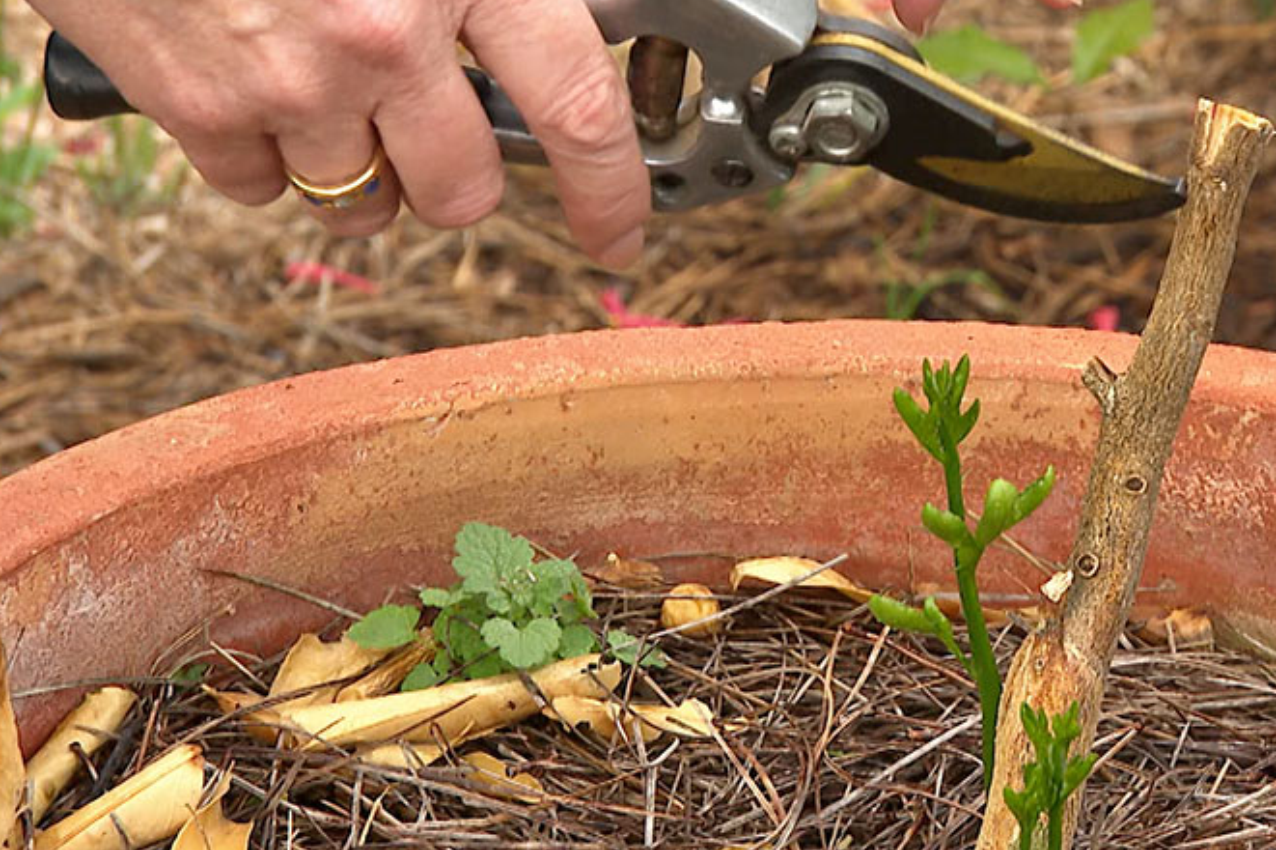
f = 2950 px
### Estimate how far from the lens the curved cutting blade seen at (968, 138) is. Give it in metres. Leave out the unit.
0.603

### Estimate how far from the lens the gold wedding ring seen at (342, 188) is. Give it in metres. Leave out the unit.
0.597

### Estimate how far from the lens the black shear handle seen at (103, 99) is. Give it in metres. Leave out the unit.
0.606

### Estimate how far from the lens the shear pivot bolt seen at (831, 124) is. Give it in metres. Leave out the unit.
0.593

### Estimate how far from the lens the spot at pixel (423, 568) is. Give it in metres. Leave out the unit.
0.593

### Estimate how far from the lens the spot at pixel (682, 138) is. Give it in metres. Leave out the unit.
0.612

